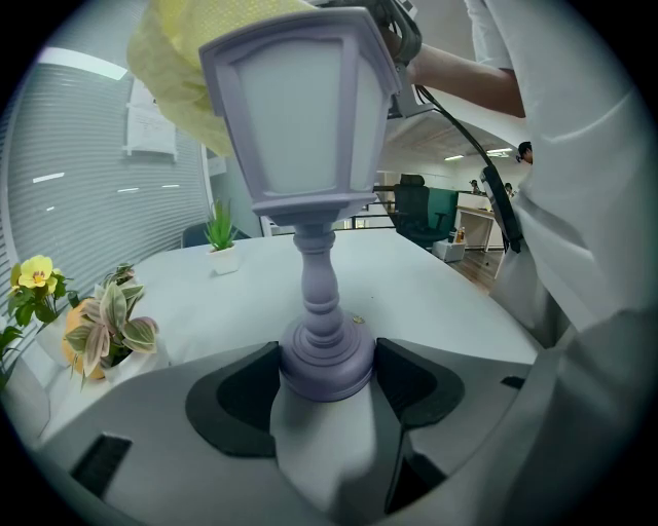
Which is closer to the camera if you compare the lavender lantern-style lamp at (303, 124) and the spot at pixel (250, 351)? It looks like the lavender lantern-style lamp at (303, 124) is nearer.
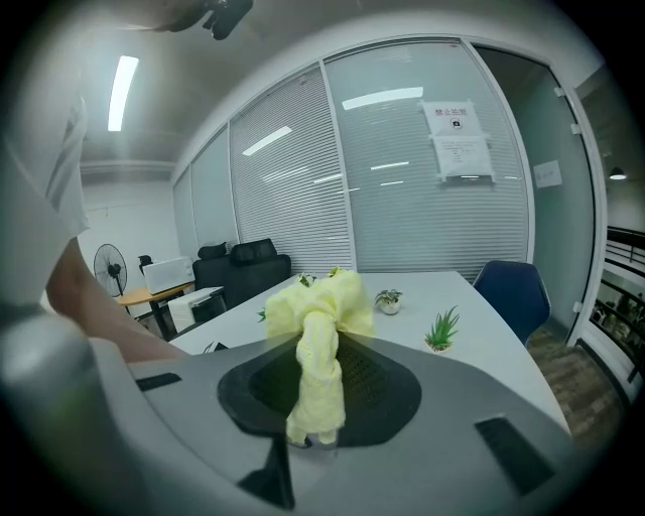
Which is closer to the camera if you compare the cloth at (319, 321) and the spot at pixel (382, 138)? It looks like the cloth at (319, 321) is nearer.
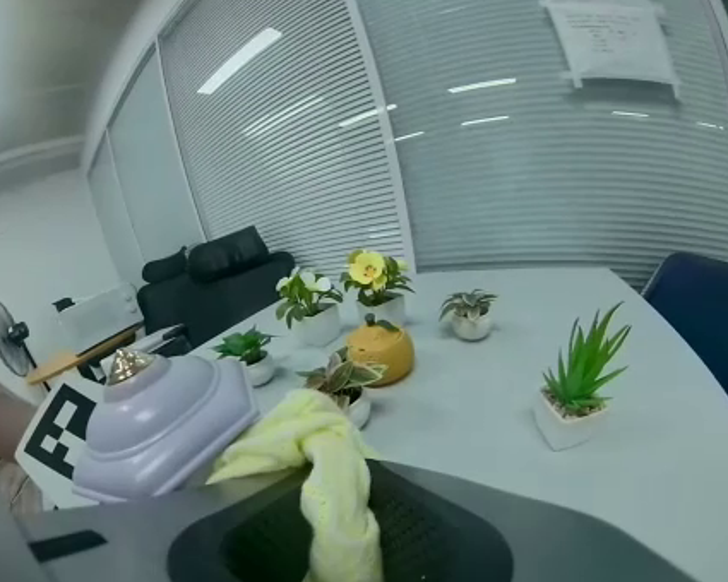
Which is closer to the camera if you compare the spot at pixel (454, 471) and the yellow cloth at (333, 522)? It looks like the yellow cloth at (333, 522) is nearer.
